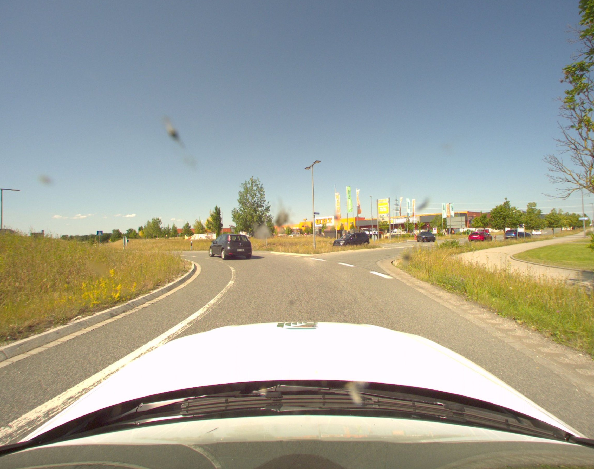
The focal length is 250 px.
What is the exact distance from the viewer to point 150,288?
6.30m

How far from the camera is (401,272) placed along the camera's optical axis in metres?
9.13

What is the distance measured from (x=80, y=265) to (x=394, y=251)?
767 inches

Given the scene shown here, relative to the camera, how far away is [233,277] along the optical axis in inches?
329

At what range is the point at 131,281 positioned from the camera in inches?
255

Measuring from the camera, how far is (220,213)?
156 feet

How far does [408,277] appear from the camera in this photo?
26.4 ft

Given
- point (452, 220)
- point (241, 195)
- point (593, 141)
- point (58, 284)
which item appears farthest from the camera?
point (452, 220)

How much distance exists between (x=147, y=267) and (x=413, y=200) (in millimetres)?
64826

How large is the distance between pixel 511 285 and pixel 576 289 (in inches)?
38.8

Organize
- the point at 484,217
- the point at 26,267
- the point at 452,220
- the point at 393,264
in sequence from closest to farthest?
the point at 26,267 < the point at 393,264 < the point at 452,220 < the point at 484,217

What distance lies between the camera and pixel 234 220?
44.3 meters

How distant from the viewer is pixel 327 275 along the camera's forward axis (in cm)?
866

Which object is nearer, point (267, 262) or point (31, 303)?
point (31, 303)

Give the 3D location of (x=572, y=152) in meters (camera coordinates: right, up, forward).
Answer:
(4.41, 1.30, 4.05)

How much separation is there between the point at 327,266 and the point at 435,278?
4.24 meters

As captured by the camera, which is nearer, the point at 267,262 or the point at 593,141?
the point at 593,141

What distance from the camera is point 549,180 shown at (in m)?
4.36

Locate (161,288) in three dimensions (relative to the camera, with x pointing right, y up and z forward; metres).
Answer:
(-3.40, -1.33, 6.33)

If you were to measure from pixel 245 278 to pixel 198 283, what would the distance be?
4.82 feet

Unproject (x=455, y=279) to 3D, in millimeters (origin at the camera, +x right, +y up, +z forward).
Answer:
(4012, -1110, 6467)

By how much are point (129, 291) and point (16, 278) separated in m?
2.71

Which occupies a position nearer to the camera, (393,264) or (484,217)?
(393,264)
